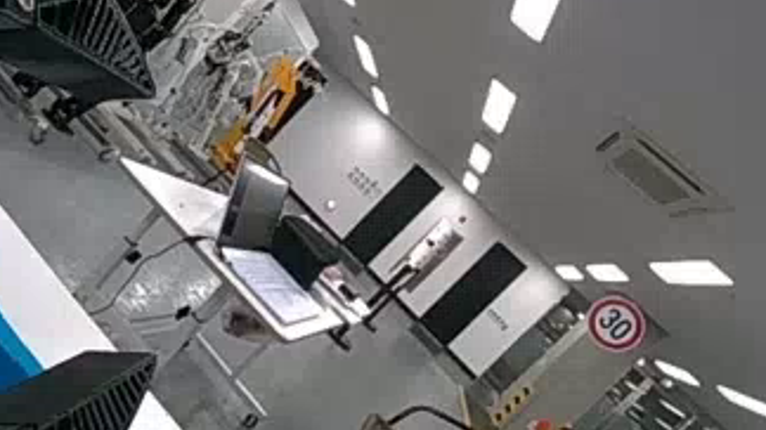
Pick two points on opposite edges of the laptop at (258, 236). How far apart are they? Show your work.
Physical size ≈ 38.4 cm
Edges: (239, 165), (281, 322)
Apparent size = √((281 - 239)² + (322 - 165)²) = 163 px
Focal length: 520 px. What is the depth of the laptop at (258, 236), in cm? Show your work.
Distance = focal length × physical size / apparent size = 520 × 38.4 / 163 = 122.5 cm
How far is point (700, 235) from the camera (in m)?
4.057
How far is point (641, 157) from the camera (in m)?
3.739
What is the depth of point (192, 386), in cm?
216.8
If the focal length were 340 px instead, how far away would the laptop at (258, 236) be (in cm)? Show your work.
Distance = focal length × physical size / apparent size = 340 × 38.4 / 163 = 80.1 cm
